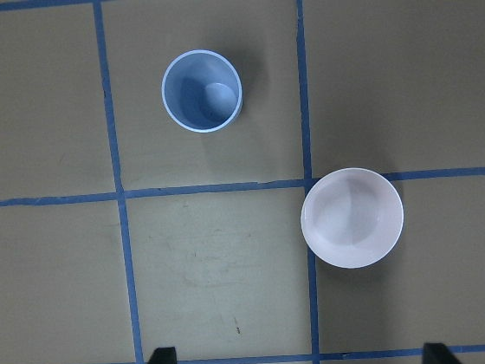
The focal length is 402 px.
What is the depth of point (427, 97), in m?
0.477
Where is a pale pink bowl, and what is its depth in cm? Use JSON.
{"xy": [352, 217], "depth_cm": 48.2}
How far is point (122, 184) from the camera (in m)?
0.494
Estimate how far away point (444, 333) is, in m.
0.507
